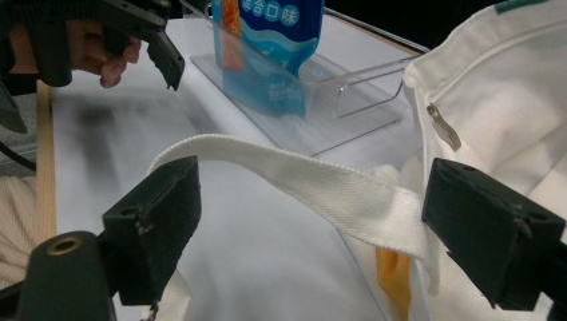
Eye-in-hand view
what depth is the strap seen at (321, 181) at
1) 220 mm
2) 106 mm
2) 106 mm

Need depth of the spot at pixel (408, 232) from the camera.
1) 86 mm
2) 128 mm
1) 86 mm

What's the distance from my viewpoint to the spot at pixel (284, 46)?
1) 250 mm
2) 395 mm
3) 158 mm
1) 250 mm

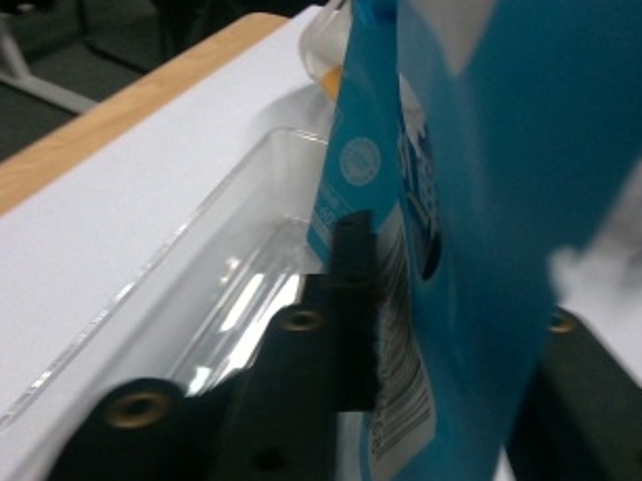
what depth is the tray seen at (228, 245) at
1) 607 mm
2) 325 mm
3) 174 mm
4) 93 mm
2) 325 mm

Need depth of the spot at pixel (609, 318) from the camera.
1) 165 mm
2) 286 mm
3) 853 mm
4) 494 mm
2) 286 mm

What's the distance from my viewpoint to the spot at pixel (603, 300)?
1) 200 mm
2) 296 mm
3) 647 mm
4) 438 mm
2) 296 mm

